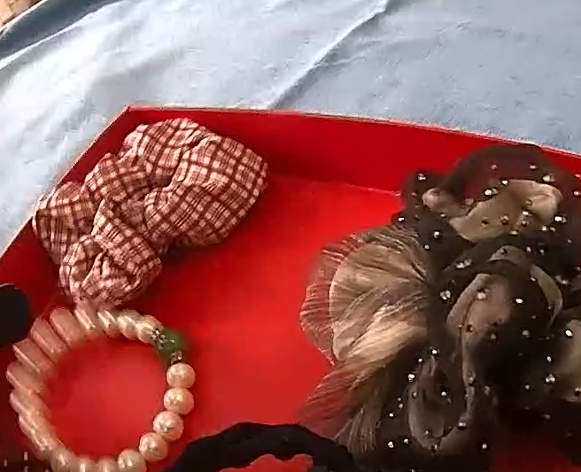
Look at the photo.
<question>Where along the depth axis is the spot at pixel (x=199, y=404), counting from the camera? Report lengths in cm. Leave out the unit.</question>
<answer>16.8</answer>
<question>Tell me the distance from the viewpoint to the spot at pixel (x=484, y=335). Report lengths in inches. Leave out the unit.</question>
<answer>4.1</answer>
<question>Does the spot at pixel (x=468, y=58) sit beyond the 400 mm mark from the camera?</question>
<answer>nope</answer>
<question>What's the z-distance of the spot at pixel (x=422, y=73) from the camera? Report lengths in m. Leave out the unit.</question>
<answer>0.270</answer>
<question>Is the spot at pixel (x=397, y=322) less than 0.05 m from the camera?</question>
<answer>nope</answer>
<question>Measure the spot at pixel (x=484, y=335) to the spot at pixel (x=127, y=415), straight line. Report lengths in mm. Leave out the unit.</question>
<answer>123</answer>
